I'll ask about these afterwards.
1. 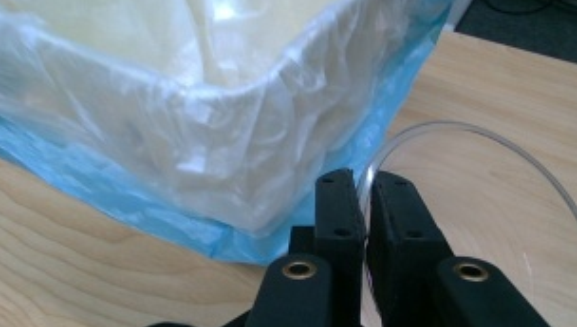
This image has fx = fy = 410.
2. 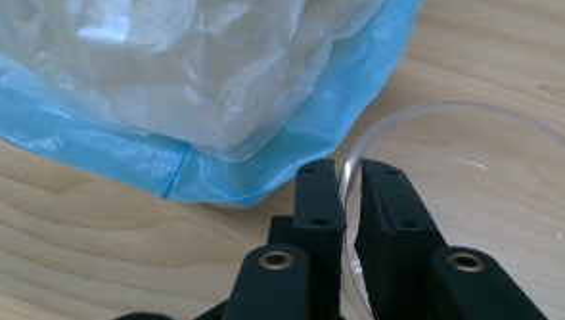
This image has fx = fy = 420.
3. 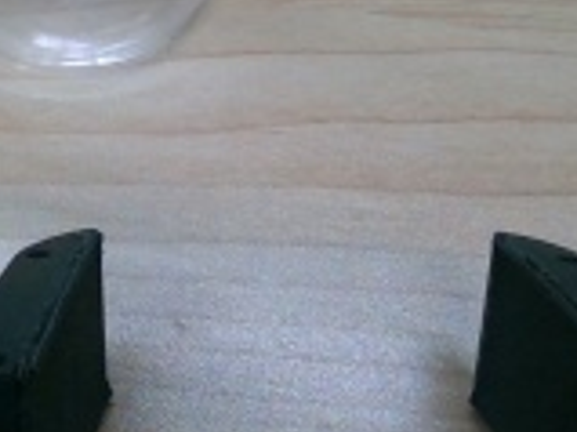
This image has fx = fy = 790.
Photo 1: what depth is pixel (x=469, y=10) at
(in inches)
63.5
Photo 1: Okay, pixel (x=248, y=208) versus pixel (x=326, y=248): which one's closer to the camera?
pixel (x=326, y=248)
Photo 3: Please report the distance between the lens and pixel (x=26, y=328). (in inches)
2.7
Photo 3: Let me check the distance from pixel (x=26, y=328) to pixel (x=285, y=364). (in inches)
1.9
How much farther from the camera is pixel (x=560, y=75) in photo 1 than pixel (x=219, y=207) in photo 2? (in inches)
6.4
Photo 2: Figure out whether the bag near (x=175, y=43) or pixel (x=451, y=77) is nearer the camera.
bag near (x=175, y=43)
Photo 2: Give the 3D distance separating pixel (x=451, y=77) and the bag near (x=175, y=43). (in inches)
7.7
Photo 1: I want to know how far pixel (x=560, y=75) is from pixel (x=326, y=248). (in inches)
15.6
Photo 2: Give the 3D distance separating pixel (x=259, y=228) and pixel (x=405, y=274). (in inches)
5.0
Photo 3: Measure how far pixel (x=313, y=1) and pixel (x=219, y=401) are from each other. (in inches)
3.1
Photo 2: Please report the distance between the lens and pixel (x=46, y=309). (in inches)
7.3
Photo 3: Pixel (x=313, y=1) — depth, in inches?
5.9
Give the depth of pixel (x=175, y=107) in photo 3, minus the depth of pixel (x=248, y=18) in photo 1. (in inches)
-6.0
